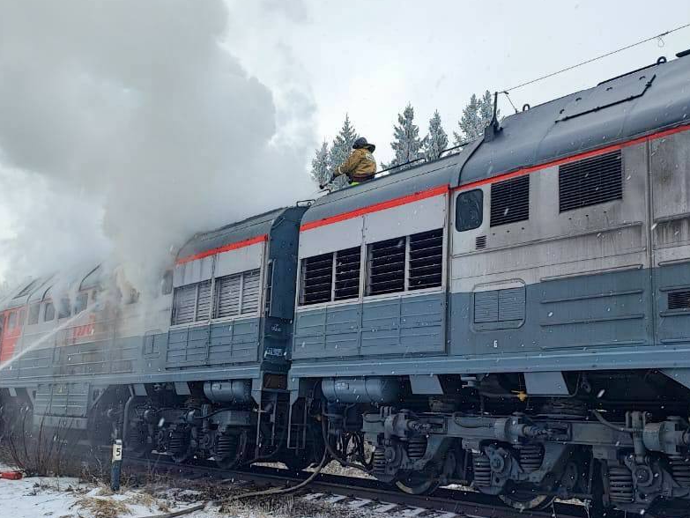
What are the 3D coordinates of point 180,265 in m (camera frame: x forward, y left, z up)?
(13.37, 3.05, -0.13)

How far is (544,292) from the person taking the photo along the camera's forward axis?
24.0 feet

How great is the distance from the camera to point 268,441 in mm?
11365

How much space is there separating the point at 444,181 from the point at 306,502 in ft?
14.4

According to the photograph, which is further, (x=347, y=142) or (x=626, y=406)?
(x=347, y=142)

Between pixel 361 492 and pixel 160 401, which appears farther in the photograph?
pixel 160 401

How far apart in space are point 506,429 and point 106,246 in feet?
36.9

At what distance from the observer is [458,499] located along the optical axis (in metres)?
8.76

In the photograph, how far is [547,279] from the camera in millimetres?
7312

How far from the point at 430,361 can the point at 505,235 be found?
5.51 ft

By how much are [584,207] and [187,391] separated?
7.86m

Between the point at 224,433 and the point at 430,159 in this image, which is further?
the point at 224,433

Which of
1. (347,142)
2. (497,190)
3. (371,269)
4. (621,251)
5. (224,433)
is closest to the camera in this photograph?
(621,251)

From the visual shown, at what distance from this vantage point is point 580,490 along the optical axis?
24.2 feet

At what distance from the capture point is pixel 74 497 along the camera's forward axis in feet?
31.2

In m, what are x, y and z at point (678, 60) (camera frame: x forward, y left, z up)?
(7.45, -3.38, 2.01)

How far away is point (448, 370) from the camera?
807 centimetres

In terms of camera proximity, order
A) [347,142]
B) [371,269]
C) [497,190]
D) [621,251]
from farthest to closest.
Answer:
[347,142], [371,269], [497,190], [621,251]

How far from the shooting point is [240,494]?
31.0 ft

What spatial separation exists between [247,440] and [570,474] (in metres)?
5.93

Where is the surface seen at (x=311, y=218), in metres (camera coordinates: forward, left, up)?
(10.68, 0.49, 0.59)

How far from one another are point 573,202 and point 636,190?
0.67 metres

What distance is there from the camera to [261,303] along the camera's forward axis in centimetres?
1116
